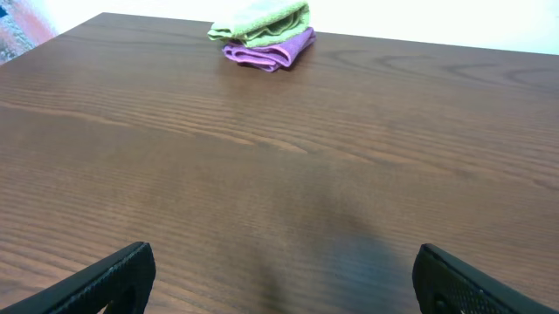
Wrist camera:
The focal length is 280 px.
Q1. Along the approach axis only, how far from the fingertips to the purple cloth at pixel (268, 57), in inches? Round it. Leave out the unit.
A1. 15

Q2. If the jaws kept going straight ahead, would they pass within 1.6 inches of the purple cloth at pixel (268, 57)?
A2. yes

